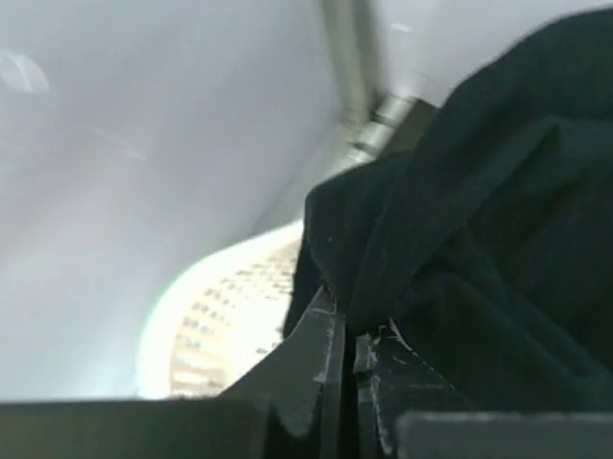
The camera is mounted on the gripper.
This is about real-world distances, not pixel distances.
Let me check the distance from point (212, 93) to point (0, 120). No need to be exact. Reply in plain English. In the real scene, point (212, 93) and point (0, 120) are separated by 13 centimeters, point to point.
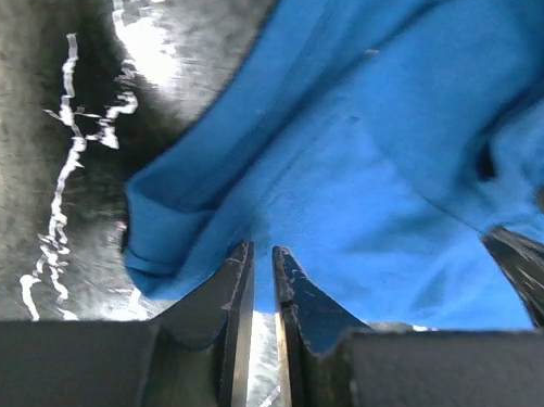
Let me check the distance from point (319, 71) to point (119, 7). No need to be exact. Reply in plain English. In the real scene, point (319, 71) and point (119, 7) are separated by 7 centimeters, point to point.
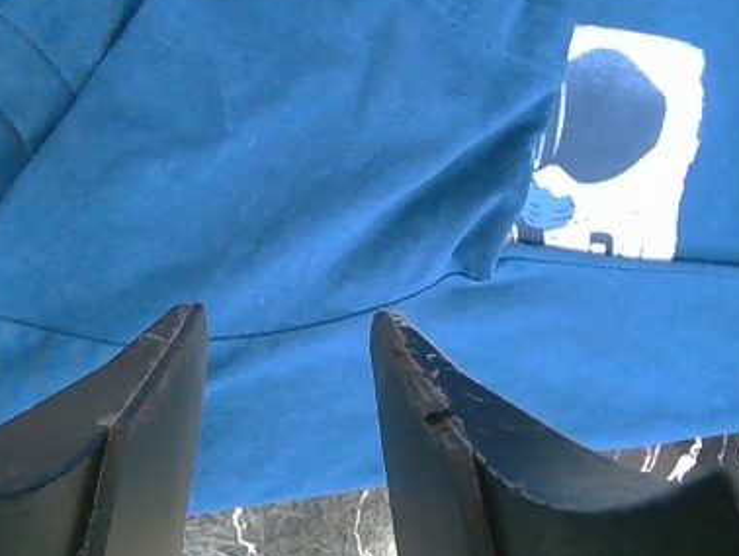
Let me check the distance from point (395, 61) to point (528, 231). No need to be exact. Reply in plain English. In the real scene, point (395, 61) and point (528, 231) are separated by 10 centimeters, point to point.
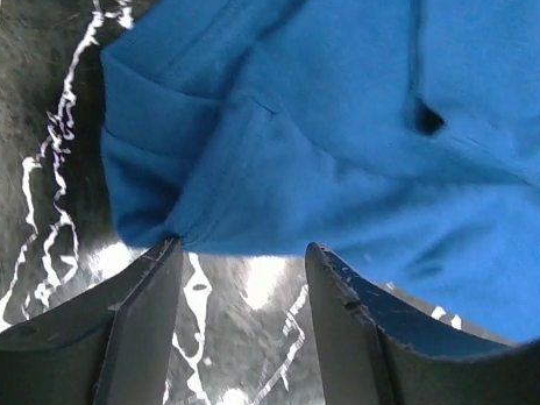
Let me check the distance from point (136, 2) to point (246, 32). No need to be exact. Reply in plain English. In the real scene, point (136, 2) and point (246, 32) are separated by 4 centimeters, point to point.
